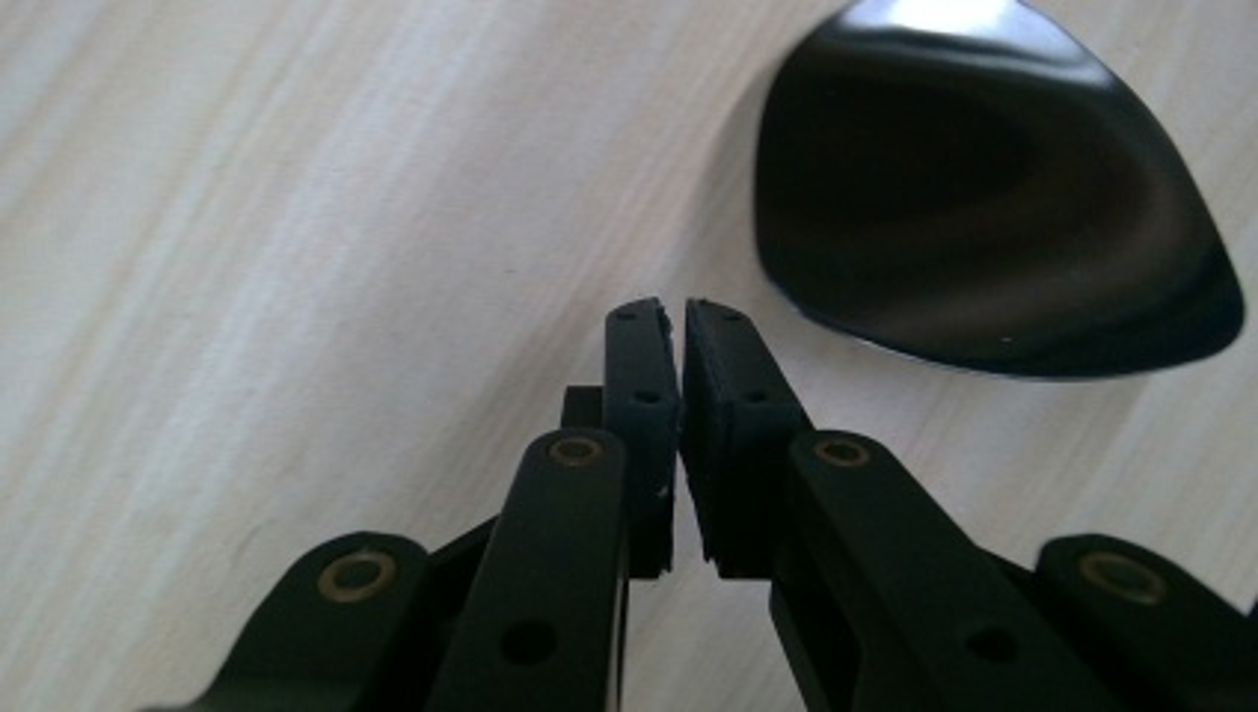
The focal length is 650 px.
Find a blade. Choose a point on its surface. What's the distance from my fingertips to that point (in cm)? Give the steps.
Where the fingertips would meet: at (686, 367), depth ≈ 11.2 cm
Blade: at (980, 191), depth ≈ 11.6 cm
Ahead = object depth − fingertip depth = 11.6 − 11.2 = 0.4 cm
Right of the fingertips ≈ 5.4 cm
Down from the fingertips ≈ -3.2 cm
Total distance = √(ahead² + right² + down²) = √(0.4² + 5.4² + (-3.2)²) = 6.3 cm
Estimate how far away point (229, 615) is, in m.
0.125
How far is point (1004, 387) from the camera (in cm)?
13.3
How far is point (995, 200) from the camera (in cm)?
11.6
